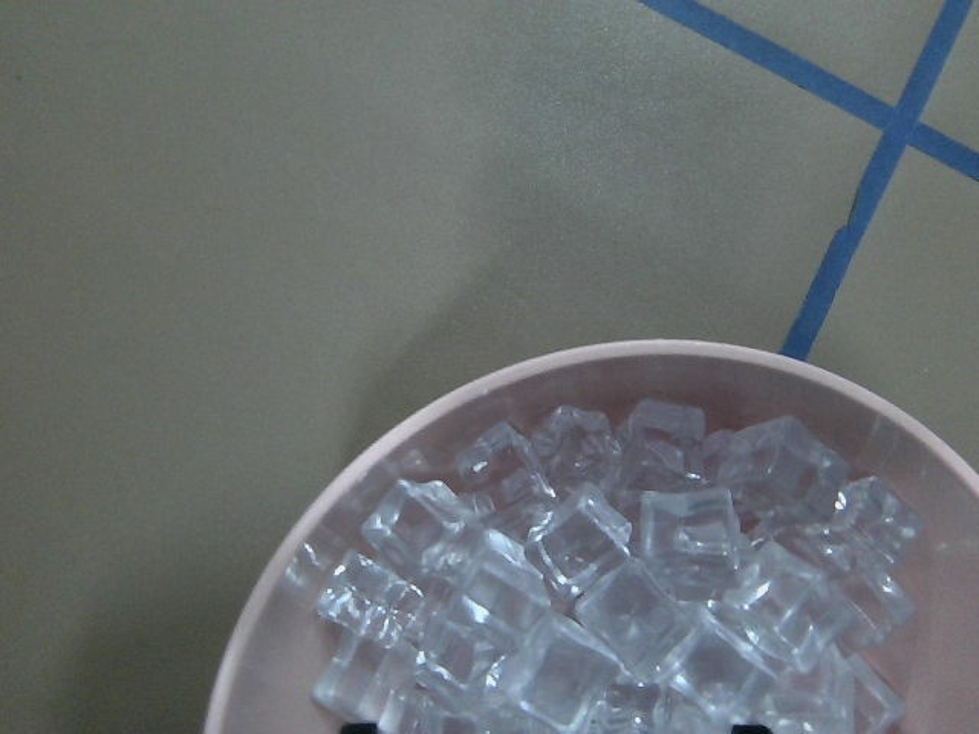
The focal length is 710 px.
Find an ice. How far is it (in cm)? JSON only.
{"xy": [578, 543], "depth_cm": 20.2}
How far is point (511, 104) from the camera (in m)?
0.256
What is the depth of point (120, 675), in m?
0.241
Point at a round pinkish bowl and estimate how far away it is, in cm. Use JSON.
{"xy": [280, 646], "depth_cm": 17.7}
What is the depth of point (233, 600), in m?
0.244
